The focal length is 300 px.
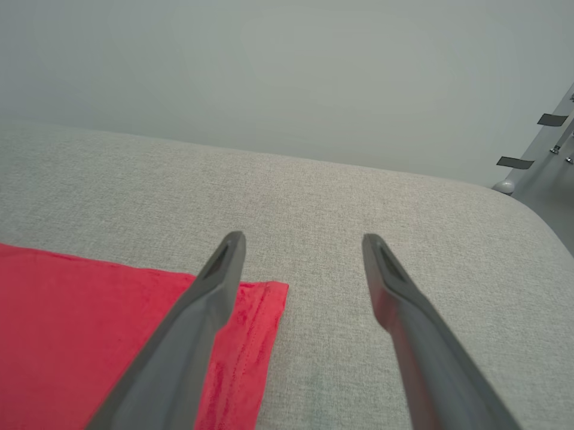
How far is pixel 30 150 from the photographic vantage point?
319 mm

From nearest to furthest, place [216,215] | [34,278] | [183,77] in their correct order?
1. [34,278]
2. [216,215]
3. [183,77]

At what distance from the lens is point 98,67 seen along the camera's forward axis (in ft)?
1.776

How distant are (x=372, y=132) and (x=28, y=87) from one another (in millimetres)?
709

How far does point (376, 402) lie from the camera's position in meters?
0.172

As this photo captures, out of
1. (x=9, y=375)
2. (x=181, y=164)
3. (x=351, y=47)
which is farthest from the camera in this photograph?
(x=351, y=47)

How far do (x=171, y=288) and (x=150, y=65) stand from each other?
481 mm

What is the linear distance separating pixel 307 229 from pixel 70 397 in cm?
19.5

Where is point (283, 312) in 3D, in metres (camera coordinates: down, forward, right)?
(0.069, 0.206, -0.002)

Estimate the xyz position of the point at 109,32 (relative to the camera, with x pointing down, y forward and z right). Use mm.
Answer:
(-314, 495, -304)

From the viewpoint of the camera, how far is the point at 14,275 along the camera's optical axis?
204mm

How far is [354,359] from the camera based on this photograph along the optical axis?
187 millimetres

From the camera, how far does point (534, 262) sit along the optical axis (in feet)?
0.901

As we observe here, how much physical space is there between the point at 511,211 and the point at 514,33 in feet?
0.917

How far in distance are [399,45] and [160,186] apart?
411 millimetres

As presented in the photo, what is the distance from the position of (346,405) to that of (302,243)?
0.402 feet

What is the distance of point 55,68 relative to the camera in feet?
1.821

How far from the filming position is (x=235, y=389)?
0.160 metres

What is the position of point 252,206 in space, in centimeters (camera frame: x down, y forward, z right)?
(-0.8, 28.2, -3.3)

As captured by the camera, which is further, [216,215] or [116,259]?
[216,215]

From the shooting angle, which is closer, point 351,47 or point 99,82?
point 351,47

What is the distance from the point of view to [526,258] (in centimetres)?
27.6
